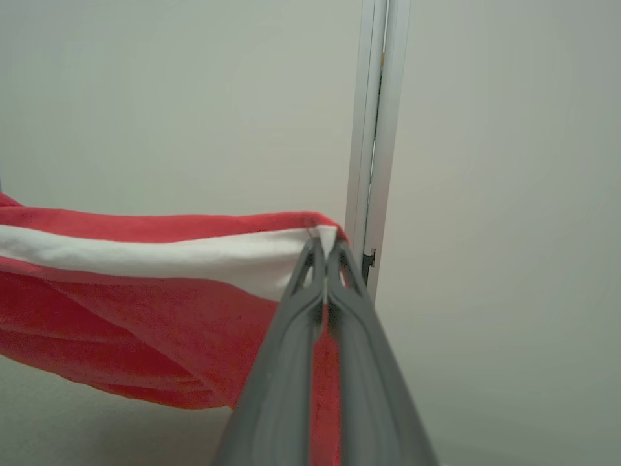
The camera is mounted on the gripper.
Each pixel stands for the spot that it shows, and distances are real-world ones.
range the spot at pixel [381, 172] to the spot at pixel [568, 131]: 284 mm
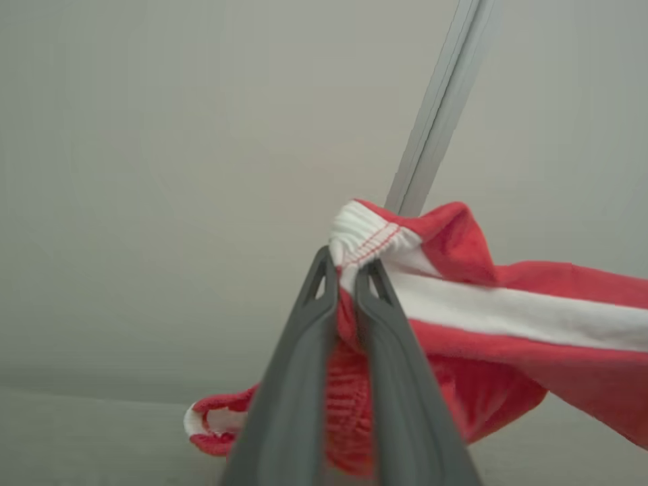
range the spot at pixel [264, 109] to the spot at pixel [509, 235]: 505 mm
